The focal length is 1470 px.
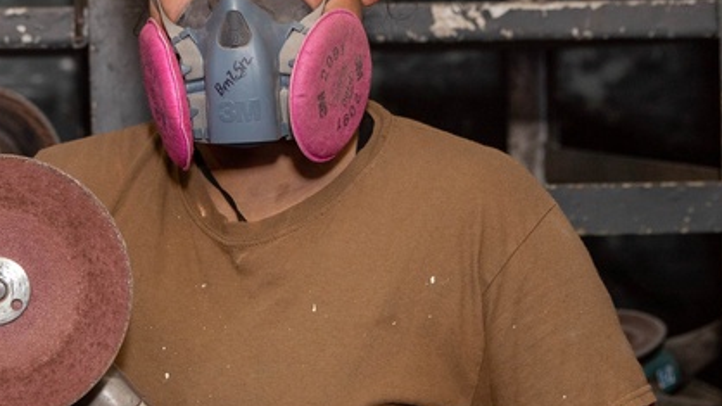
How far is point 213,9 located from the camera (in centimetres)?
142

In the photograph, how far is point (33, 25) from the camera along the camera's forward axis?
204cm

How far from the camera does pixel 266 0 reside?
4.68 ft

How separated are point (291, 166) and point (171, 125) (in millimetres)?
131

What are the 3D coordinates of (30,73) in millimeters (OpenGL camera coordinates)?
(-758, 297, -3333)

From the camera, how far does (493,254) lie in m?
1.40

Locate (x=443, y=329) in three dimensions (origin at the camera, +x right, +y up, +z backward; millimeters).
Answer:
(77, -119, -1391)

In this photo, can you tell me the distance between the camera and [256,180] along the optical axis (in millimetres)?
1506

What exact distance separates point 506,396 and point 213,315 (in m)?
0.29

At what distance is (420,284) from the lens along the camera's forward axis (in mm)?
1394

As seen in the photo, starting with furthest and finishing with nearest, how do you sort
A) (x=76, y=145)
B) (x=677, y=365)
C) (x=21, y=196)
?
(x=677, y=365) → (x=76, y=145) → (x=21, y=196)

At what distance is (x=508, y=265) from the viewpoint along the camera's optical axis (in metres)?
1.39

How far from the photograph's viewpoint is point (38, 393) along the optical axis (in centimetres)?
126

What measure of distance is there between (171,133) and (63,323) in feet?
0.91

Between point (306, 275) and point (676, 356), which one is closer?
point (306, 275)

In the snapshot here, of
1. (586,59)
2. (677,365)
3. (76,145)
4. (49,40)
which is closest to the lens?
(76,145)

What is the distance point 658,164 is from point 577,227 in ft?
1.27

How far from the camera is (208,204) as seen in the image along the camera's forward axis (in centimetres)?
149

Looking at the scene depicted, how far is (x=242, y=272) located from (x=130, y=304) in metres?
0.18

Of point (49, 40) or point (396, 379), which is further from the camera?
point (49, 40)

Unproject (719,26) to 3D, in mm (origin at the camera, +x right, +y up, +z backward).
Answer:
(509, 251, -2143)

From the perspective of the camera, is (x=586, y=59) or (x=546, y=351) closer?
(x=546, y=351)

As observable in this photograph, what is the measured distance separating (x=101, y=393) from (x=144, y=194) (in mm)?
278
